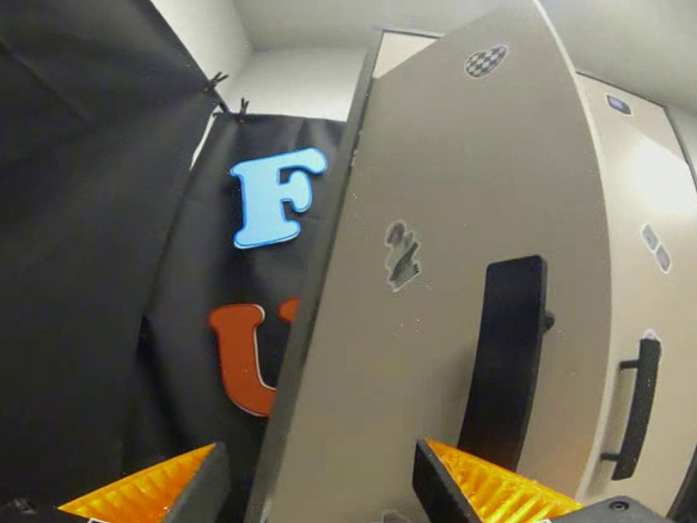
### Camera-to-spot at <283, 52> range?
174.0 centimeters

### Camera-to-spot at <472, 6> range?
128.4 centimeters

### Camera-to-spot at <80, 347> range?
64.7 centimeters

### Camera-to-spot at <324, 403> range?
30.4 centimeters

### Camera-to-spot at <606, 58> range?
127.7 centimeters

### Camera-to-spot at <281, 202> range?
104.7 centimeters

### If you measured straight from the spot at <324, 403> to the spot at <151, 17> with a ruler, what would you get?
92.4 centimeters

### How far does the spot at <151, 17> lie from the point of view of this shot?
61.2 centimeters

